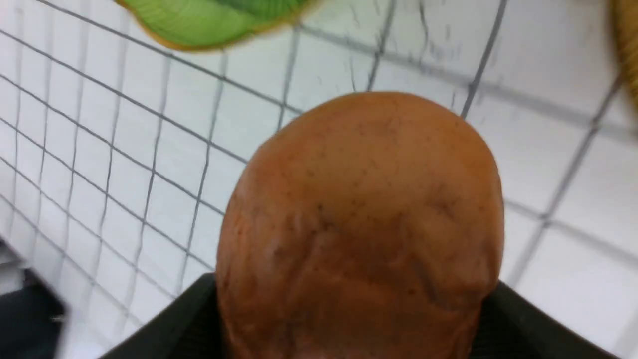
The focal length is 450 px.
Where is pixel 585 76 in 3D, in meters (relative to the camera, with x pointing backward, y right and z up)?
(-0.167, 0.095, 0.041)

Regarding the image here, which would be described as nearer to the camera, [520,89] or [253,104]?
[520,89]

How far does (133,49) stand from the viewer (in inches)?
11.85

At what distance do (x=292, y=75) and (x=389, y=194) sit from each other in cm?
17.2

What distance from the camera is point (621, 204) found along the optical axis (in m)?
0.171

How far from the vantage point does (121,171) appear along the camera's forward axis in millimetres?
330

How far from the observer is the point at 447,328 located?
0.282ft

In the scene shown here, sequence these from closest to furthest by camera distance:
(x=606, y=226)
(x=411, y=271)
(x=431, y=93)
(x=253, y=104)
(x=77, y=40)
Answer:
(x=411, y=271) < (x=606, y=226) < (x=431, y=93) < (x=253, y=104) < (x=77, y=40)

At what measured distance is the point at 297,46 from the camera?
0.231 m

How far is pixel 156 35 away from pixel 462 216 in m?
0.201

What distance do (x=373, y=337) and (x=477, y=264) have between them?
2.4cm

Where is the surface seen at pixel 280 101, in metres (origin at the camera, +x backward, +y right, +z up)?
(-0.244, -0.026, 0.047)

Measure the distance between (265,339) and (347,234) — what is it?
0.026 meters

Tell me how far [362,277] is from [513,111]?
0.132 meters

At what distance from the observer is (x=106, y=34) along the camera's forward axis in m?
0.314

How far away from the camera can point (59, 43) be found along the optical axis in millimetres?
347

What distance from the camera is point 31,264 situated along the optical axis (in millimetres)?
423

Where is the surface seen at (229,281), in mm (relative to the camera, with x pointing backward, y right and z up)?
(-91, -20, -19)

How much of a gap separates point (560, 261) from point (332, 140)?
146 mm

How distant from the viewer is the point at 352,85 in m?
0.219

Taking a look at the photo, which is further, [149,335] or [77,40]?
[77,40]

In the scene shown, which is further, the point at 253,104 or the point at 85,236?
the point at 85,236

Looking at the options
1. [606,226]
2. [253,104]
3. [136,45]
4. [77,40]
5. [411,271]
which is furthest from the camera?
[77,40]
